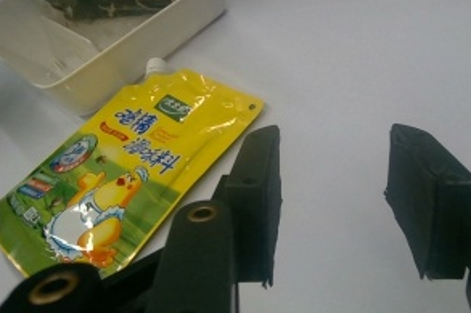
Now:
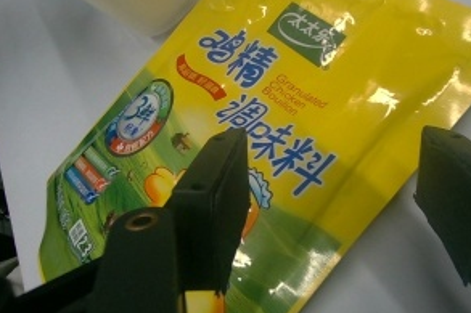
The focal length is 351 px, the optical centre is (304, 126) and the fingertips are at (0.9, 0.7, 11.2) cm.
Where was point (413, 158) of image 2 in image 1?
[218, 153]
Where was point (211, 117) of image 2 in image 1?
[119, 148]
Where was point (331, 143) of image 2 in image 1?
[180, 151]
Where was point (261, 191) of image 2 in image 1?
[143, 174]
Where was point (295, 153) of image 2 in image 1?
[161, 157]
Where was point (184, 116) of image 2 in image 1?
[103, 149]
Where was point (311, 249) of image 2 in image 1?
[166, 198]
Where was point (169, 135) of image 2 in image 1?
[94, 158]
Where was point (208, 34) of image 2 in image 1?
[120, 111]
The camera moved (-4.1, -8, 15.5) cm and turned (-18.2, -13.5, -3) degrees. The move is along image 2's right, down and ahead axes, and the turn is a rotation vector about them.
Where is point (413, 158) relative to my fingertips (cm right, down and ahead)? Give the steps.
Match in image 1: (218, 153)
Lens distortion: small
With the camera's turn undone = (218, 153) rotated by (18.2, 13.5, 3) degrees = (303, 38)
Shift in y = 38 - 158 = -120 px
Pixels from centre = 38 - 126 = -88 px
Depth = (focal length × move down - pixels from centre × move ahead) / shift = (351 × (-8) - (-88) × 15.5) / (-120) = (-2808 - (-1364)) / (-120) = -1444 / (-120) = 12.0 cm
Right of the camera = (x - centre x) × depth / focal length = (413 - 304) × 12.0 / 351 = 3.7 cm
Down from the camera = (y - centre y) × depth / focal length = (158 - 126) × 12.0 / 351 = 1.1 cm
From the fingertips = (right, down, depth) - fingertips = (3.7, 1.1, 12.0) - (0.9, 0.7, 11.2) = (2.8, 0.4, 0.8) cm
Would the fingertips close on that exact spot? maybe
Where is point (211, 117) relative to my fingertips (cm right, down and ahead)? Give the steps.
Match in image 1: (119, 148)
Lens distortion: small
With the camera's turn undone = (119, 148) rotated by (18.2, 13.5, 3) degrees = (213, 30)
Shift in y = 30 - 117 = -87 px
Pixels from centre = 30 - 126 = -96 px
Depth = (focal length × move down - pixels from centre × move ahead) / shift = (351 × (-8) - (-96) × 15.5) / (-87) = (-2808 - (-1488)) / (-87) = -1320 / (-87) = 15.2 cm
Right of the camera = (x - centre x) × depth / focal length = (211 - 304) × 15.2 / 351 = -4.0 cm
Down from the camera = (y - centre y) × depth / focal length = (117 - 126) × 15.2 / 351 = -0.4 cm
From the fingertips = (right, down, depth) - fingertips = (-4.0, -0.4, 15.2) - (0.9, 0.7, 11.2) = (-4.9, -1.1, 4.0) cm
Would the fingertips close on that exact spot? no
